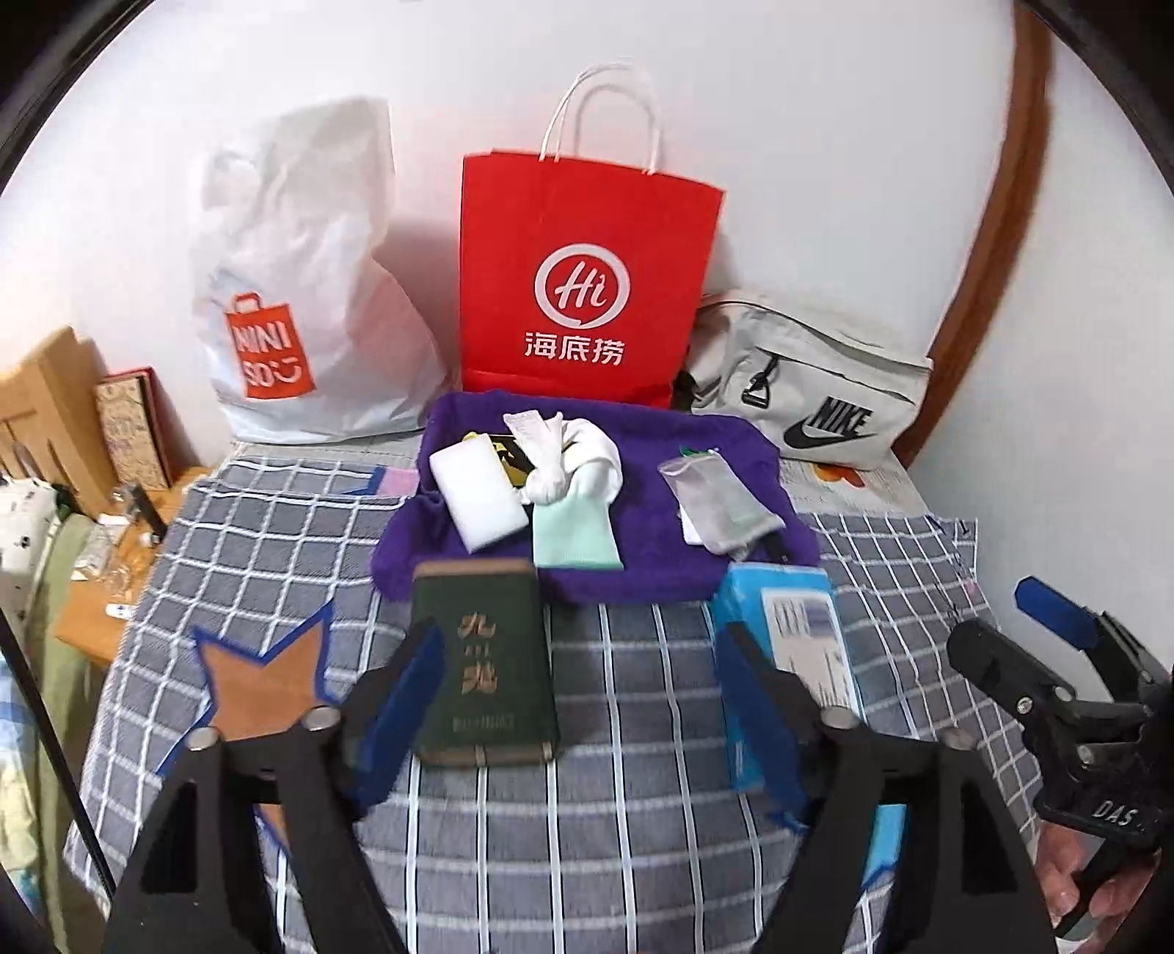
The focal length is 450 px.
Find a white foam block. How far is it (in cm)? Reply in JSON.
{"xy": [486, 511], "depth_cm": 32.7}
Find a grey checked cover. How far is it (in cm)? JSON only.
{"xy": [617, 846], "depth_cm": 21.7}
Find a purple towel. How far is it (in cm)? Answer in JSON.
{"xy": [662, 568], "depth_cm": 34.3}
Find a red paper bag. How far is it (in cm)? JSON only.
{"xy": [585, 260], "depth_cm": 35.4}
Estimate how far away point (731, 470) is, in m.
0.45
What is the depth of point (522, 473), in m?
0.35
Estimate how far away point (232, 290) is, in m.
0.25
